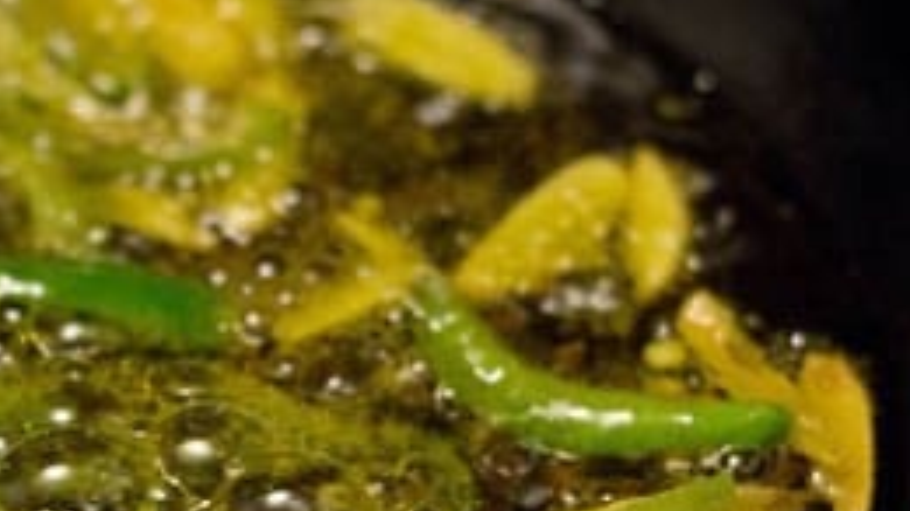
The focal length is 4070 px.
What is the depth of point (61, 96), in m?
0.490
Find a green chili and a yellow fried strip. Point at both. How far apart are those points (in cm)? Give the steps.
Green chili: pixel (568, 397), depth ≈ 44.6 cm
Yellow fried strip: pixel (442, 47), depth ≈ 49.7 cm
Gap across the image ≈ 4.6 cm
Depth gap = 49.7 − 44.6 = 5.1 cm
Straight-line distance = √(gap across the image² + depth gap²) = √(4.6² + 5.1²) = 6.9 cm
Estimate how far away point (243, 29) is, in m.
0.500
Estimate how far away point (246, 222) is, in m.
0.473
